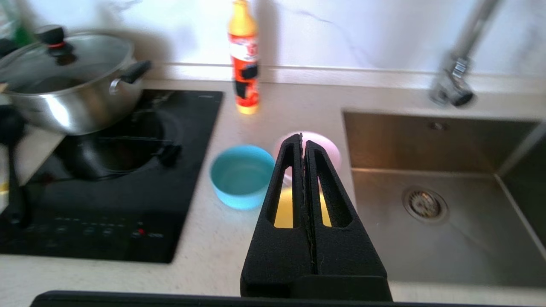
In camera coordinates, the spot at pixel (439, 150) has a depth of seventy-four centimetres.
Measured from the camera, the spot at pixel (298, 15) is sixty-two centimetres away.
The depth of the spot at pixel (443, 36) is sixty-three centimetres.
The camera sees the spot at pixel (173, 48) at a depth of seventy centimetres.
Compared with the spot at pixel (159, 209), the spot at pixel (438, 98) is farther from the lens by twenty centimetres.
